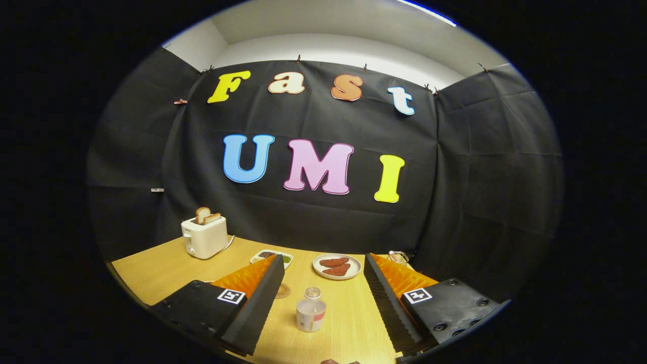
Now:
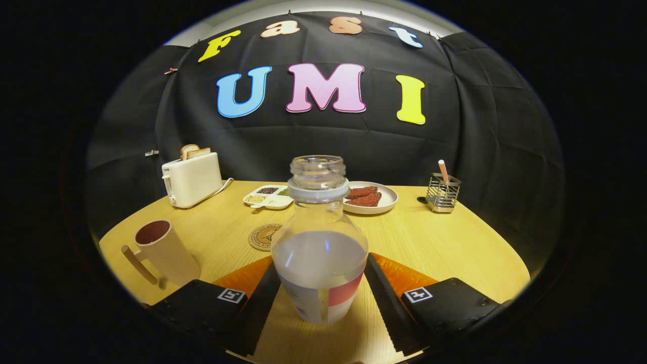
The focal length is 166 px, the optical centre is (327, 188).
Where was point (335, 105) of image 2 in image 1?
[324, 187]
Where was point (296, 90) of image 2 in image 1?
[294, 168]
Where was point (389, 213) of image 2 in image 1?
[353, 279]
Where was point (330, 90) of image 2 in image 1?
[322, 172]
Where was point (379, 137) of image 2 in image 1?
[356, 214]
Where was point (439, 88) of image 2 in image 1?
[418, 163]
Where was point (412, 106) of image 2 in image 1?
[389, 186]
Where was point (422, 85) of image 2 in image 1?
[403, 163]
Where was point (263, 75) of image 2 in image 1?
[266, 145]
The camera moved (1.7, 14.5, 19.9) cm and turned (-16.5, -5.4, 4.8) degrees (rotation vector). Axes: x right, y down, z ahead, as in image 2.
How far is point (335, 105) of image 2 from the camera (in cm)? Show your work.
In image 1: (324, 187)
Lens distortion: too large to triangulate
Estimated depth: about 61.4 cm
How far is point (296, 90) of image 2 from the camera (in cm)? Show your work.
In image 1: (294, 168)
Lens distortion: too large to triangulate
Estimated depth: about 59.0 cm
